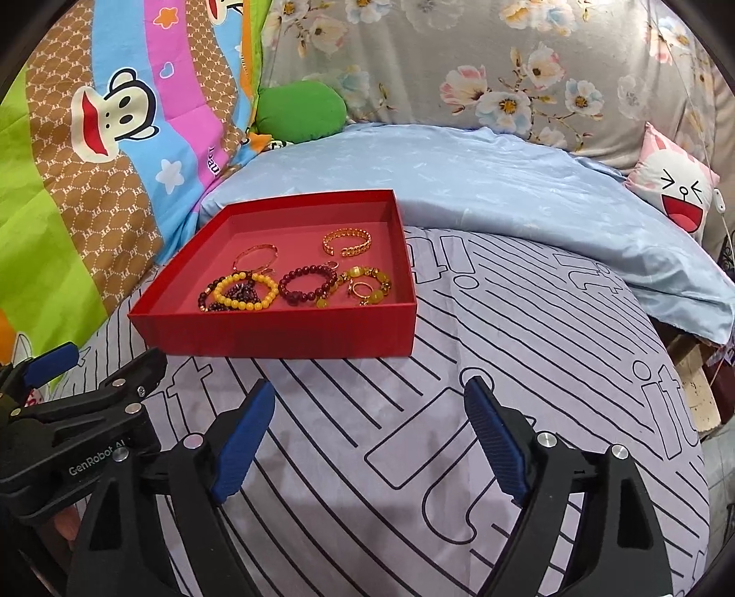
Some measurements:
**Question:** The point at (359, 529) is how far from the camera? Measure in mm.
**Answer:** 117

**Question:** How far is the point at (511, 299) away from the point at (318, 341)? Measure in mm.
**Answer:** 182

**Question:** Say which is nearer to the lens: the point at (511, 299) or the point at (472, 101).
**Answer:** point at (511, 299)

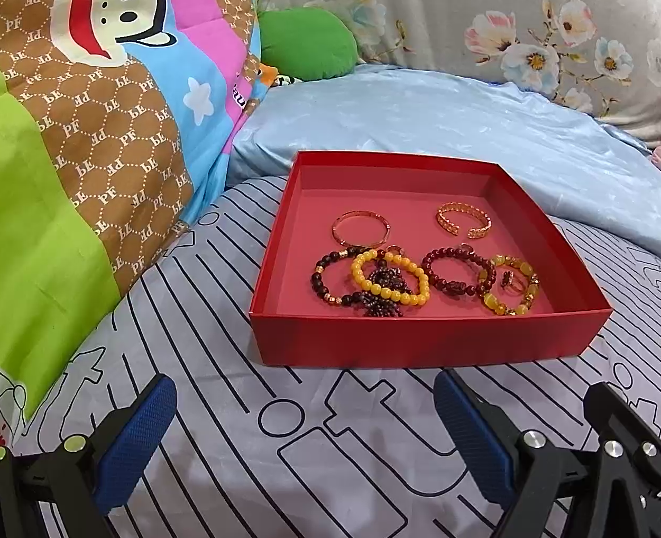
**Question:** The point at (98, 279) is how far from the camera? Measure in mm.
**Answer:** 214

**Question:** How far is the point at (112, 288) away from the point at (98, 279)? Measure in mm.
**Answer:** 21

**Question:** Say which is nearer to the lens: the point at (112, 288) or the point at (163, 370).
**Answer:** point at (163, 370)

